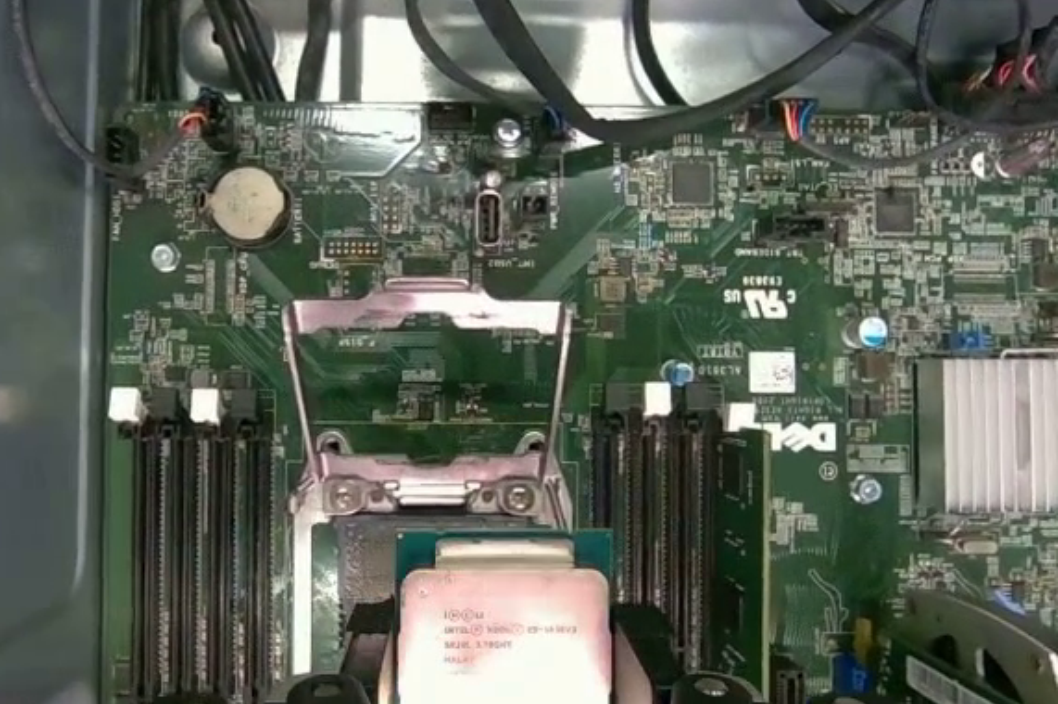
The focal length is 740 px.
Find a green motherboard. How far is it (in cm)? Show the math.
Position in the image: (721, 267)
Endpoints: (149, 414), (918, 414)
Span in the image = 918 − 149 = 769 px
Physical span ≈ 20.9 cm
Depth = focal length × physical span / span in the image = 740 × 20.9 / 769 = 20.1 cm
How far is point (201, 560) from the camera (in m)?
0.20
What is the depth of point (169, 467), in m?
0.20
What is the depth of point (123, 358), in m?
0.20
